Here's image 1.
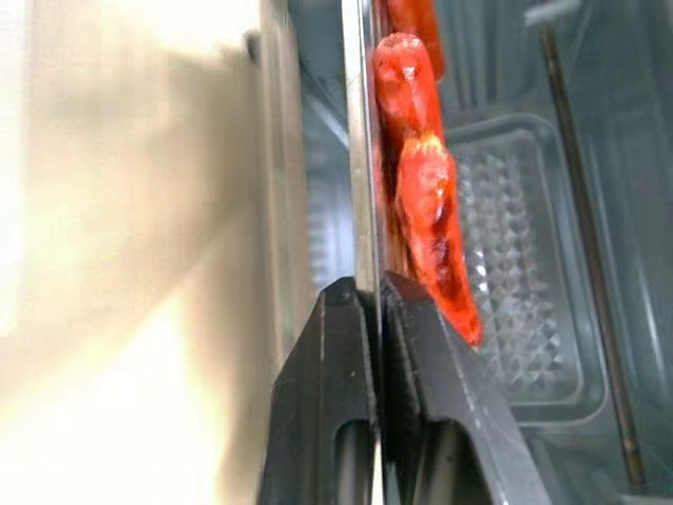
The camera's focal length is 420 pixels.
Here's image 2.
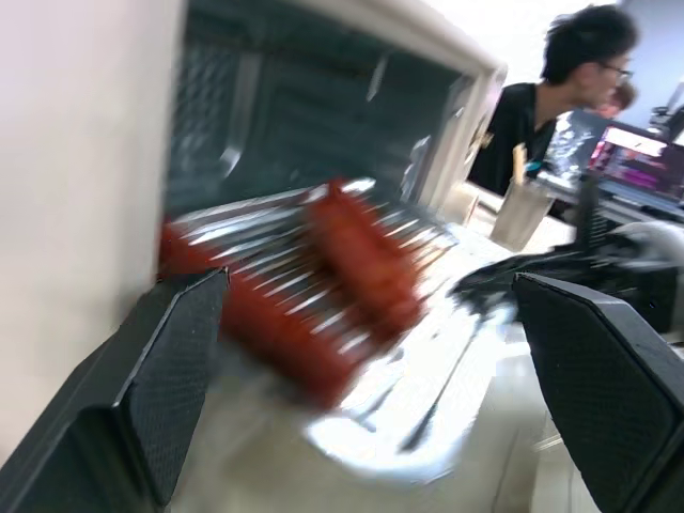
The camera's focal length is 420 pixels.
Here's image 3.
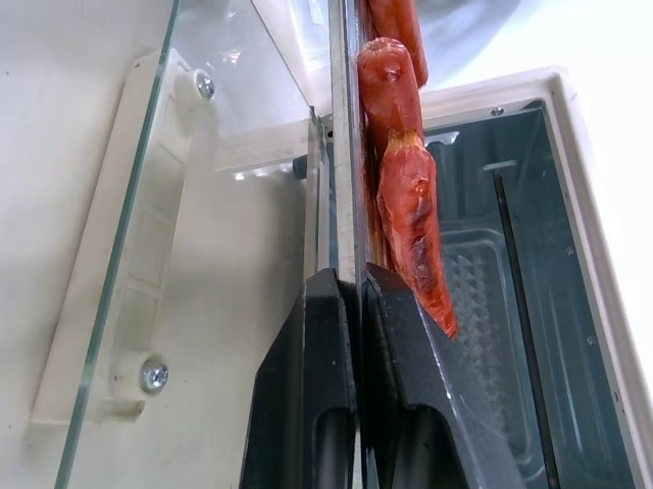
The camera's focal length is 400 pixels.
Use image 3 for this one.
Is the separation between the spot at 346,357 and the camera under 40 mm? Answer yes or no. no
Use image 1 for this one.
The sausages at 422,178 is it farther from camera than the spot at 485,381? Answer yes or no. yes
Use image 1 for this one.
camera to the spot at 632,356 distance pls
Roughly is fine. Roughly 193 mm from the viewpoint.
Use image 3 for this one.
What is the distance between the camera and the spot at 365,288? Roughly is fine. The depth is 81 mm.
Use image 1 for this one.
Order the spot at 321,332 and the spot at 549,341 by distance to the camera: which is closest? That would be the spot at 321,332.
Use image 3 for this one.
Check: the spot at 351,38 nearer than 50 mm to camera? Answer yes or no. no
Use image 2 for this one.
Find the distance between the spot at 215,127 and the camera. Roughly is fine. It's 348 mm away.
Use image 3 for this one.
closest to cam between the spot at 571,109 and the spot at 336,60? The nearer one is the spot at 336,60.
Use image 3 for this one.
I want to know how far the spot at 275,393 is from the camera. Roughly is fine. I'd say 60 mm.
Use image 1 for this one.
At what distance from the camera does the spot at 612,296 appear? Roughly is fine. Roughly 202 mm.
